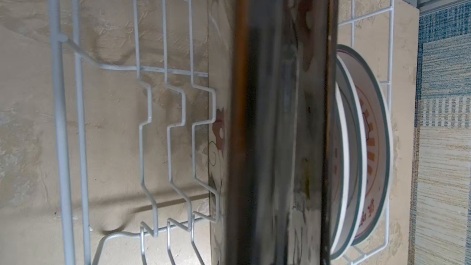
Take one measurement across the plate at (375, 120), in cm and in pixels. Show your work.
Real span ≈ 12.5 cm
Edge pixels: (361, 56), (375, 226)
Apparent span = √((375 − 361)² + (226 − 56)²) = 171 px
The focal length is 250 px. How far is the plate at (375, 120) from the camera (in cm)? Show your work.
Depth = focal length × real span / apparent span = 250 × 12.5 / 171 = 18.3 cm
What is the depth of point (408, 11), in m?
0.55
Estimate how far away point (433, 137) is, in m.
0.62
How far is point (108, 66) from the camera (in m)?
0.23
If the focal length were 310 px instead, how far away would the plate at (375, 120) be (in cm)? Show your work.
Depth = focal length × real span / apparent span = 310 × 12.5 / 171 = 22.7 cm
